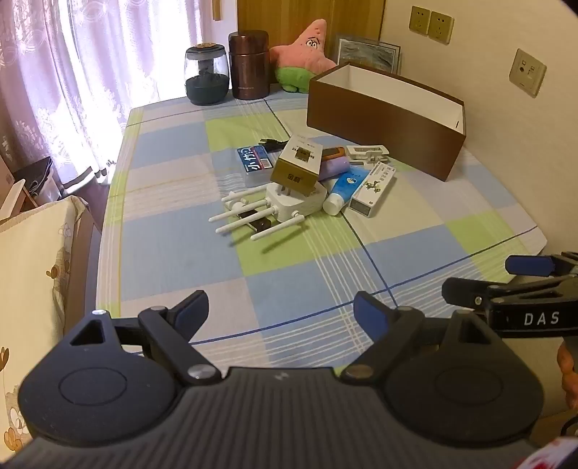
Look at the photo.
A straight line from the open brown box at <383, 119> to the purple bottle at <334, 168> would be 6.1 inches long.
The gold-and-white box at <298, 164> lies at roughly 13.8 inches from the camera.
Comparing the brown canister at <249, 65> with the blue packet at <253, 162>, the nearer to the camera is the blue packet.
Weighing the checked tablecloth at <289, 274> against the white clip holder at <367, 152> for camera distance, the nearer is the checked tablecloth.
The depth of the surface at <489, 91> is 17.6 inches.
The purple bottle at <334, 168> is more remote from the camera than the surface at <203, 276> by 4.8 inches.
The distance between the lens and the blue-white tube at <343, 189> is 16.8 inches.
